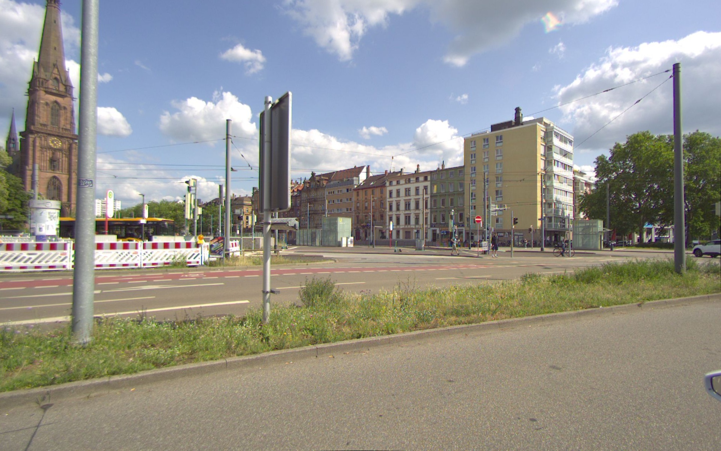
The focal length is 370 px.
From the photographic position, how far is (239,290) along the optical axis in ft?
31.0

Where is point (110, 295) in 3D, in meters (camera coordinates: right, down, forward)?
(-5.71, 1.47, 8.35)

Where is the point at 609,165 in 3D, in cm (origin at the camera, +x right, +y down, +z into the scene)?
(4894, -1188, 7345)

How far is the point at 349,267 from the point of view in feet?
51.9

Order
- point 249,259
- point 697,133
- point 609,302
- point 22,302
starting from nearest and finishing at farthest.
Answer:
point 609,302, point 22,302, point 249,259, point 697,133

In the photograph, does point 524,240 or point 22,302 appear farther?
point 524,240

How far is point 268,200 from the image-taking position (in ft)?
19.0

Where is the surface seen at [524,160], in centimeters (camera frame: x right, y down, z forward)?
(3130, -1266, 7179)

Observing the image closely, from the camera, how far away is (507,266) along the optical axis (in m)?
18.1

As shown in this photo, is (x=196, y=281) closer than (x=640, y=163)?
Yes

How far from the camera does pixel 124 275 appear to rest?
38.9 ft

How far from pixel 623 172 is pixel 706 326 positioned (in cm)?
7423

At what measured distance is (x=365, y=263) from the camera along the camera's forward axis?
59.2ft

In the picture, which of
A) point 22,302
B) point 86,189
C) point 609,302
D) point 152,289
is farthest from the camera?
point 152,289

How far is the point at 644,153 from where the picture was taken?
6153 centimetres

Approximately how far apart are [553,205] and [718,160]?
26.5 metres

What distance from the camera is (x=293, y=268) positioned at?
14.7 meters

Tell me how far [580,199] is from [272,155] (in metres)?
77.3

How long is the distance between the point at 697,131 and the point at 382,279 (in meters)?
81.8

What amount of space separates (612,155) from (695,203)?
16.1m

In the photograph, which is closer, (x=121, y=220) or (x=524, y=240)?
(x=121, y=220)

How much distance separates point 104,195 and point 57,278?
854 centimetres

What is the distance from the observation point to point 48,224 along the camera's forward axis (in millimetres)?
17257
